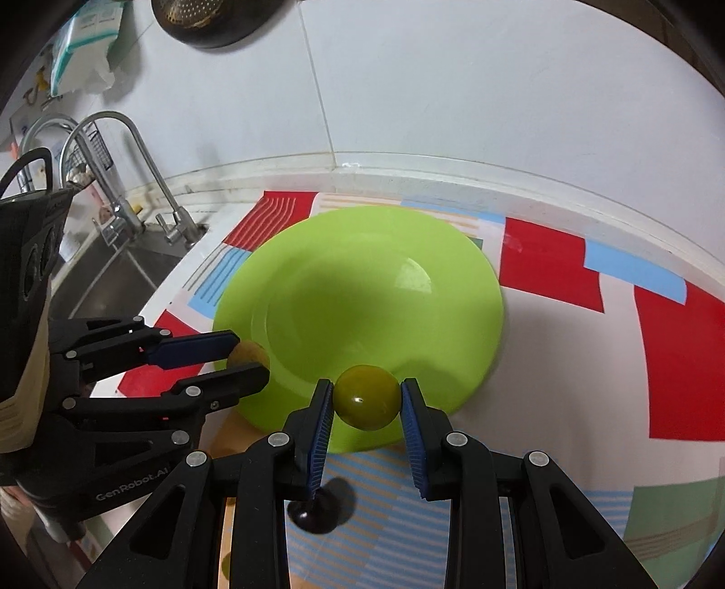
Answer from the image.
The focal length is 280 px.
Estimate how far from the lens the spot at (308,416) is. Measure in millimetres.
86 millimetres

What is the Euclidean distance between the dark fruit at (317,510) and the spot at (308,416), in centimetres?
6.9 centimetres

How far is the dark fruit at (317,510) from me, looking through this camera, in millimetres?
112 millimetres

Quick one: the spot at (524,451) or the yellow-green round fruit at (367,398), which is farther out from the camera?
the spot at (524,451)

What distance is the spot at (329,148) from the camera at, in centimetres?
26.5 centimetres

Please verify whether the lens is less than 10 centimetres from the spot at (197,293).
no

